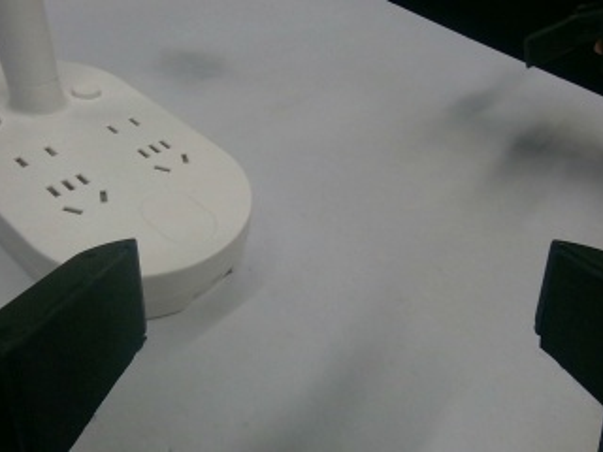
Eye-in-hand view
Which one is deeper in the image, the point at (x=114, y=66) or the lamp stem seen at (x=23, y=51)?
point at (x=114, y=66)
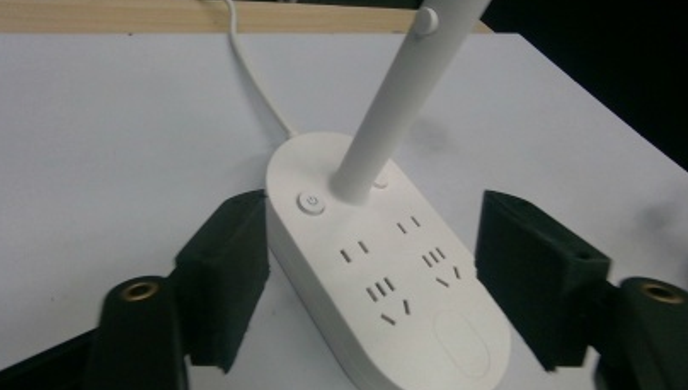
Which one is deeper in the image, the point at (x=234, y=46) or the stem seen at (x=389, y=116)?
point at (x=234, y=46)
